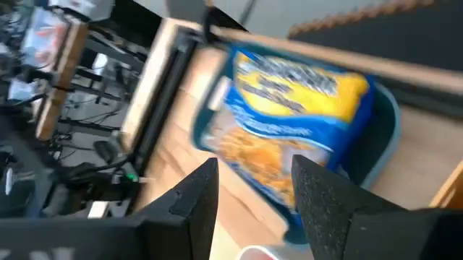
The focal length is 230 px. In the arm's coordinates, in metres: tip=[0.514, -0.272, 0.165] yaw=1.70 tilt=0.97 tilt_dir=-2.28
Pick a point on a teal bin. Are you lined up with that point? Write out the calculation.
Teal bin: pixel (383, 123)
Going straight down, the gripper lands at: (369, 187)
Gap right in the picture ≈ 0.030 m
Gap up in the picture ≈ 0.050 m
Picture right, in the arm's axes = (cos(yaw), sin(yaw)) = (cos(1.70), sin(1.70)) = (-0.129, 0.992)
Picture up, in the arm's axes = (-sin(yaw), cos(yaw)) = (-0.992, -0.129)
Move = gap right * picture right + gap up * picture up = 0.030 * (-0.129, 0.992) + 0.050 * (-0.992, -0.129) = (-0.053, 0.023) m
New position = tip + move = (0.514, -0.272) + (-0.053, 0.023) = (0.461, -0.249) m
Length of the move = sqrt((-0.053)^2 + 0.023^2) = 0.058 m
Lined up (within 0.02 m)? 0.058 >= 0.02, so no
